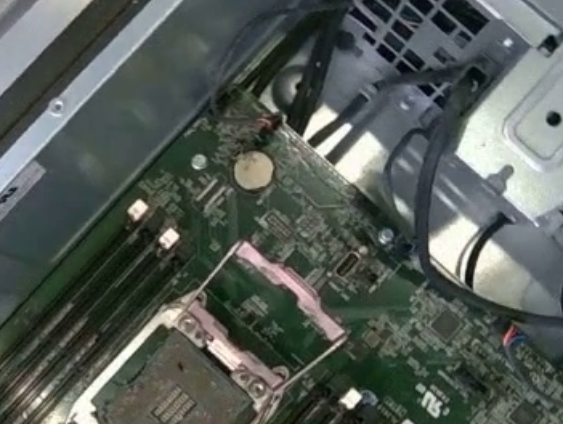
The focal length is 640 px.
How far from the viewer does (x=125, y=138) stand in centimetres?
25.7

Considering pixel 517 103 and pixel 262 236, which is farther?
pixel 262 236

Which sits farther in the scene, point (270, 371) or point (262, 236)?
point (262, 236)

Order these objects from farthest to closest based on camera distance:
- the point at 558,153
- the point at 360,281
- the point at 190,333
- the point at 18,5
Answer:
the point at 18,5 > the point at 360,281 > the point at 190,333 > the point at 558,153

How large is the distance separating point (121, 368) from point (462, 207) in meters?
0.196

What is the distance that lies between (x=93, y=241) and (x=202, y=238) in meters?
0.055

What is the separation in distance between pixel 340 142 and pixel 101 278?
0.474 feet

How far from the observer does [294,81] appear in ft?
1.160

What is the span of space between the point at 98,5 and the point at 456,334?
0.235 m

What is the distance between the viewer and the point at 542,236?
0.354 m

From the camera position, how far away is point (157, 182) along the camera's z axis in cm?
32.1

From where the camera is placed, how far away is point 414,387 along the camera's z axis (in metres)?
0.319

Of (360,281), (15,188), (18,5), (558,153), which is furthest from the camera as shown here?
(18,5)

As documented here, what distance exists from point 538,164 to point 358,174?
0.351ft

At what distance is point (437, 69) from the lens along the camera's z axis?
324 millimetres

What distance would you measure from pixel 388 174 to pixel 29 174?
7.85 inches

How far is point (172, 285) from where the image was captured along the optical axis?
1.025 feet

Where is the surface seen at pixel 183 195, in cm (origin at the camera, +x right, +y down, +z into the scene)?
(-5.0, -0.8, 32.2)

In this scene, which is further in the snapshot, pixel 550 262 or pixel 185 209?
pixel 550 262

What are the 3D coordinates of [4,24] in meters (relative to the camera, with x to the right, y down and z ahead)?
(-0.155, -0.105, 0.348)

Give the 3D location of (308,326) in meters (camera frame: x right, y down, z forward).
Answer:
(0.013, 0.057, 0.318)

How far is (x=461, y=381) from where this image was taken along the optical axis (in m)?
0.322

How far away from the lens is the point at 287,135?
33.3cm
